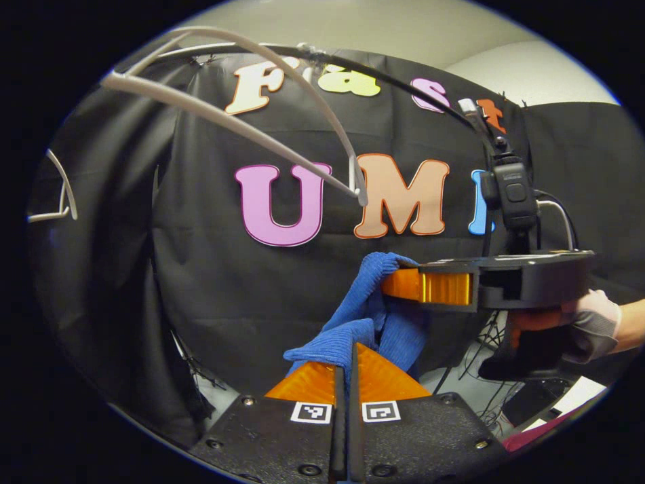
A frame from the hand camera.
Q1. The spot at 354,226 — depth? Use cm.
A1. 65.7 centimetres

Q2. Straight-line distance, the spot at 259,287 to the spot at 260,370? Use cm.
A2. 43.2 centimetres

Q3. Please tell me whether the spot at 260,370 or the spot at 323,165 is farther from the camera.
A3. the spot at 260,370

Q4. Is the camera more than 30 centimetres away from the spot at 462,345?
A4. yes

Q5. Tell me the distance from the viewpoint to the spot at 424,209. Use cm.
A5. 65.3 centimetres

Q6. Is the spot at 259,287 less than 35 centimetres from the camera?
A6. no

